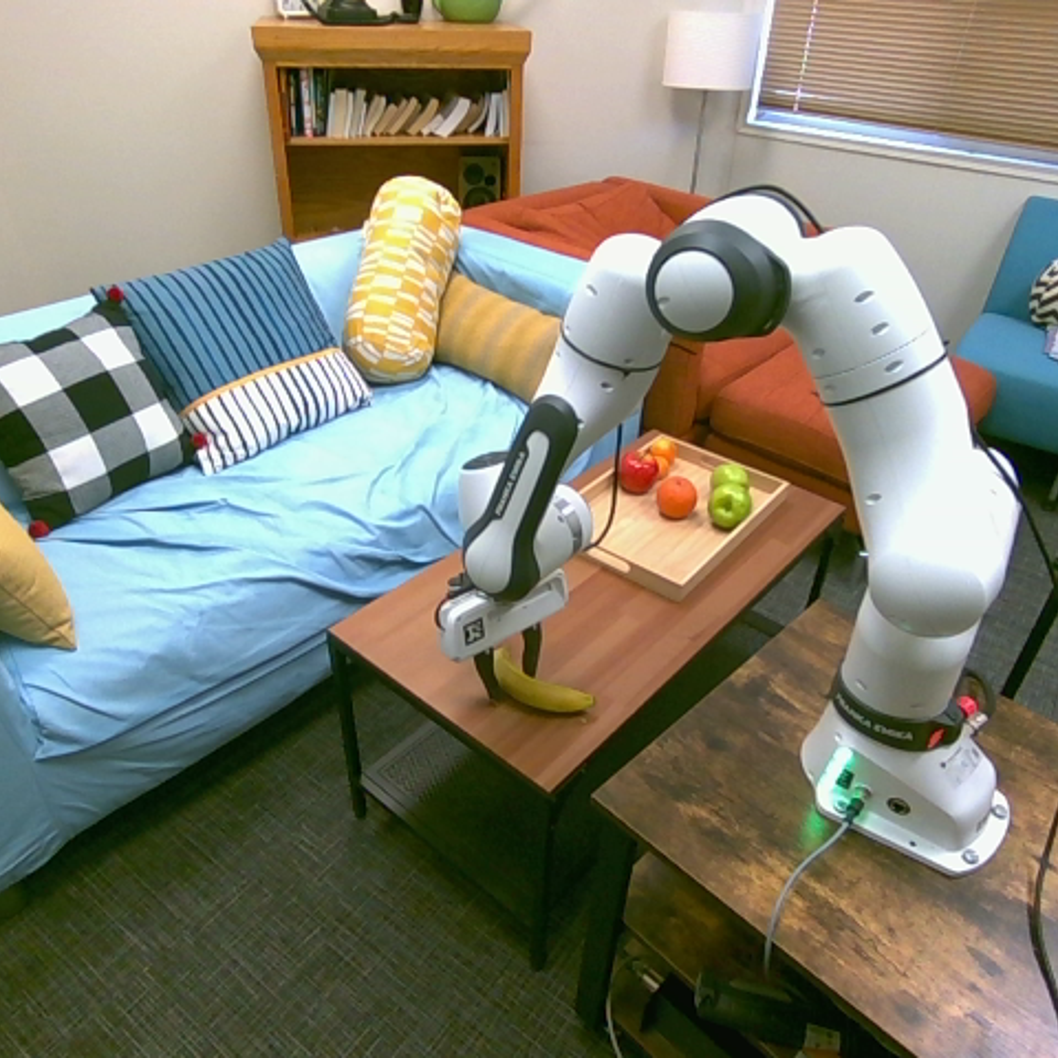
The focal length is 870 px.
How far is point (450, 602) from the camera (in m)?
1.120
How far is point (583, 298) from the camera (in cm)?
88.2
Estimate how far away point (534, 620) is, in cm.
120.1
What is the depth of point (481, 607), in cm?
113.4
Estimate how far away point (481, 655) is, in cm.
116.7
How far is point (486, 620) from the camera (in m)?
1.149
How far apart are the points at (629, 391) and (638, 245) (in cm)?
14.5
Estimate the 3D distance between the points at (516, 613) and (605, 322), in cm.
45.3
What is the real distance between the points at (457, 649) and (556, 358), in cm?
41.0
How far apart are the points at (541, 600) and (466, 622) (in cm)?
12.6
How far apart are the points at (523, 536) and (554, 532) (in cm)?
6.3
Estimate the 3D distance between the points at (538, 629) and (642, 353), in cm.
47.5
